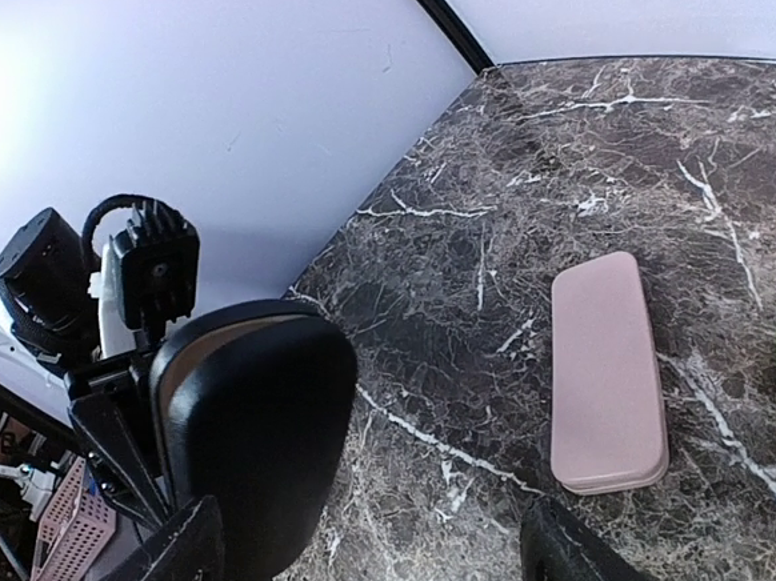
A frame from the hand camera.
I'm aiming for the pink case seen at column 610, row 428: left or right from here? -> Right, I think.
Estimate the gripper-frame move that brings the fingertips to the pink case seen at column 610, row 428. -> It's 13.6 centimeters to the right, 8.2 centimeters down and 11.2 centimeters forward in the gripper's frame.
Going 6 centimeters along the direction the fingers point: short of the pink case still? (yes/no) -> yes
